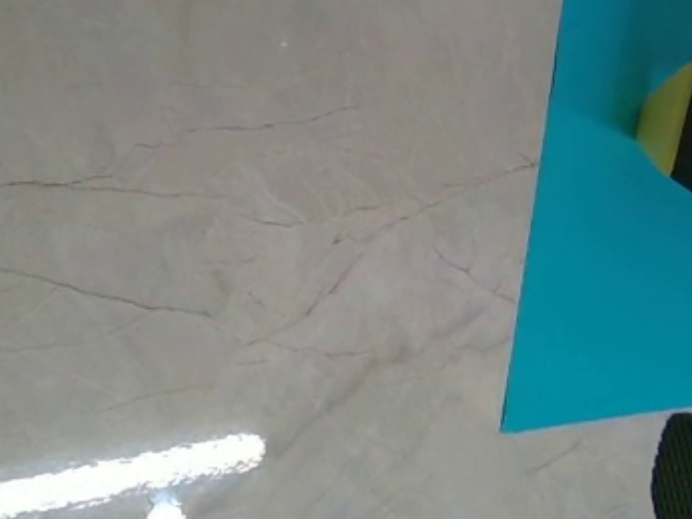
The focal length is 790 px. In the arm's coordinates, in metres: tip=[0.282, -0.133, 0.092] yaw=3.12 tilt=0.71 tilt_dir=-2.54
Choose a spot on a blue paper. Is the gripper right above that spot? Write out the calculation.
Blue paper: pixel (655, 306)
Going straight down, the gripper lands at: (45, 317)
Error right in the picture: about 0.223 m
Error up in the picture: about -0.031 m
Picture right, in the arm's axes = (cos(yaw), sin(yaw)) = (cos(3.12), sin(3.12)) = (-1.000, 0.022)
Picture up, in the arm's axes = (-sin(yaw), cos(yaw)) = (-0.022, -1.000)
Move = error right * picture right + error up * picture up = 0.223 * (-1.000, 0.022) + (-0.031) * (-0.022, -1.000) = (-0.222, 0.036) m
New position = tip + move = (0.282, -0.133) + (-0.222, 0.036) = (0.060, -0.097) m
Length of the move = sqrt((-0.222)^2 + 0.036^2) = 0.225 m
Lined up (within 0.02 m)? 0.225 >= 0.02, so no
